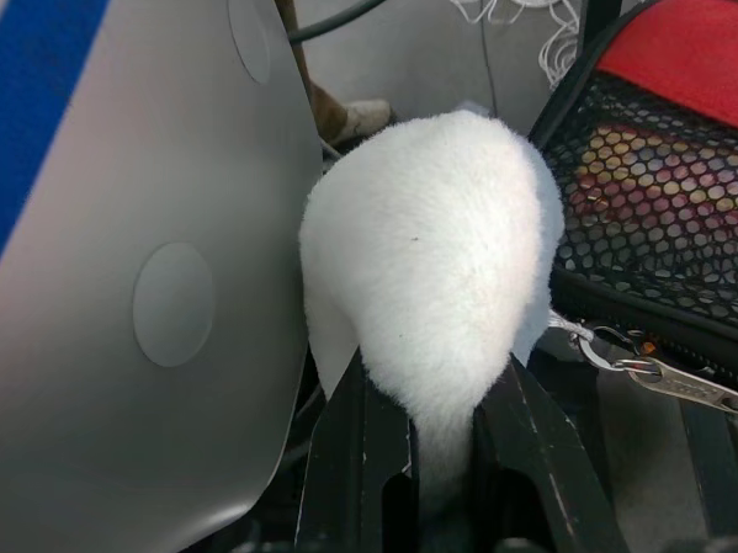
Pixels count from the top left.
[request] Report the depth difference of pixel column 229, row 288 with respect to pixel column 471, row 538. Tell me briefly.
[reply] Close to 25 mm.
[request] Report the depth difference of pixel column 239, row 229 with respect to pixel column 516, row 184. Tell me briefly.
[reply] Close to 23 mm.
[request] How far does pixel column 345, row 176 lie from the point of view of this shot? Answer in a sentence.
[reply] I'd estimate 79 mm.
[request] What's the distance from my viewpoint to pixel column 444, row 126? Tell me briefly.
[reply] Somewhere near 75 mm.
[request] Please tell me the depth of pixel column 519, row 457 as seen from the camera. Tell me briefly.
[reply] Somewhere near 61 mm.
